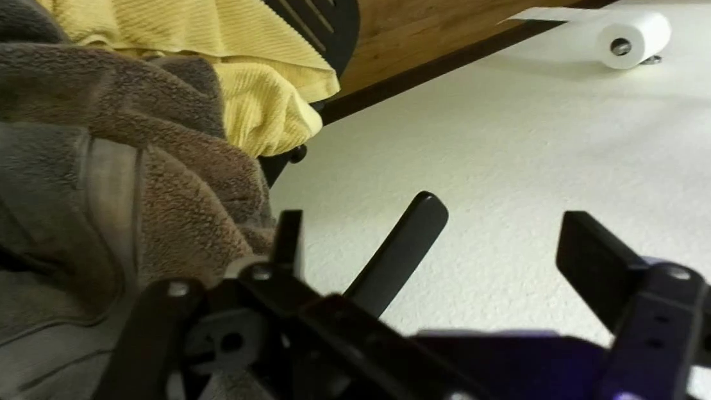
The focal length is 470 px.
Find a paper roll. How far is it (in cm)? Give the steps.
Location: (635, 35)
Edge pixels: (633, 12), (633, 66)
Apparent size = 66 - 12 = 54 px
Physical size ~ 12.8 cm
Distance from the camera = focal length * physical size / apparent size = 470 * 12.8 / 54 = 111.4 cm
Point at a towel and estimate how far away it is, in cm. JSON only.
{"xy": [93, 173], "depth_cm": 28.8}
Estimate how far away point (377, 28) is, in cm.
134.6
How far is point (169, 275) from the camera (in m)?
0.309
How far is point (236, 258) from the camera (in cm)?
30.0
